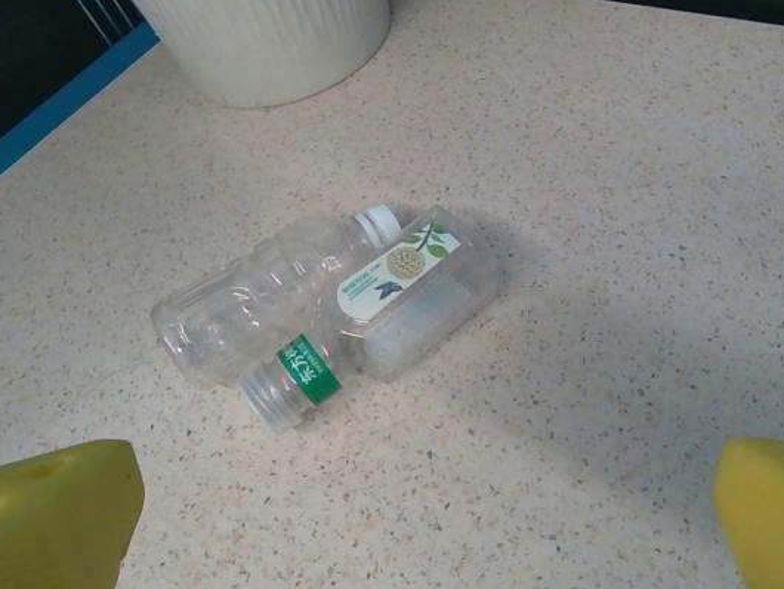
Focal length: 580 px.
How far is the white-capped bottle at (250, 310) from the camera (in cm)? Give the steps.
Physical size ≈ 15.8 cm
Edges: (171, 358), (398, 224)
Size in the image = √((398 − 171)² + (358 − 224)²) = 264 px
Depth = focal length × physical size / size in the image = 580 × 15.8 / 264 = 34.7 cm
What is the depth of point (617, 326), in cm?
35.0
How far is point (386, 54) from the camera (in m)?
0.561
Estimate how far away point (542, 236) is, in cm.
39.9
